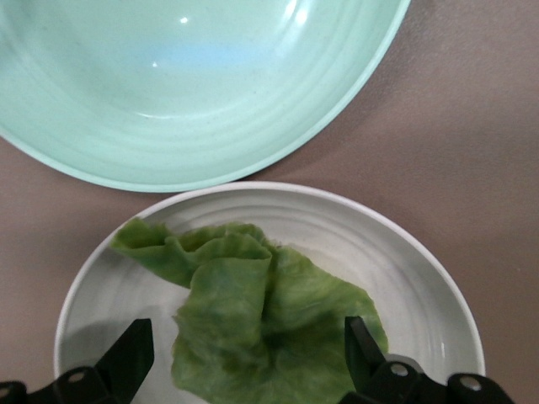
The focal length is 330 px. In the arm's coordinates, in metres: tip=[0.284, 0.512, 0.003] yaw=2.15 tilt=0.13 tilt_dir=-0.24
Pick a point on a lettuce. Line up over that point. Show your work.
Lettuce: pixel (253, 310)
Where the gripper would land: (250, 321)
Error right in the picture ≈ 0.006 m
Error up in the picture ≈ 0.018 m
Picture right, in the arm's axes = (cos(yaw), sin(yaw)) = (cos(2.15), sin(2.15)) = (-0.547, 0.837)
Picture up, in the arm's axes = (-sin(yaw), cos(yaw)) = (-0.837, -0.547)
Move = error right * picture right + error up * picture up = 0.006 * (-0.547, 0.837) + 0.018 * (-0.837, -0.547) = (-0.018, -0.005) m
New position = tip + move = (0.284, 0.512) + (-0.018, -0.005) = (0.266, 0.507) m
Distance to move = sqrt((-0.018)^2 + (-0.005)^2) = 0.019 m
Lined up already (within 0.02 m)? 0.019 < 0.02, so yes
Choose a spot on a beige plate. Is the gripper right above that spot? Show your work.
Beige plate: pixel (421, 278)
Where the gripper would land: (250, 321)
Error right in the picture ≈ 0.077 m
Error up in the picture ≈ 0.031 m
Picture right, in the arm's axes = (cos(yaw), sin(yaw)) = (cos(2.15), sin(2.15)) = (-0.547, 0.837)
Picture up, in the arm's axes = (-sin(yaw), cos(yaw)) = (-0.837, -0.547)
Move = error right * picture right + error up * picture up = 0.077 * (-0.547, 0.837) + 0.031 * (-0.837, -0.547) = (-0.068, 0.047) m
New position = tip + move = (0.284, 0.512) + (-0.068, 0.047) = (0.216, 0.559) m
Distance to move = sqrt((-0.068)^2 + 0.047^2) = 0.083 m
Lined up (within 0.02 m)? 0.083 >= 0.02, so no
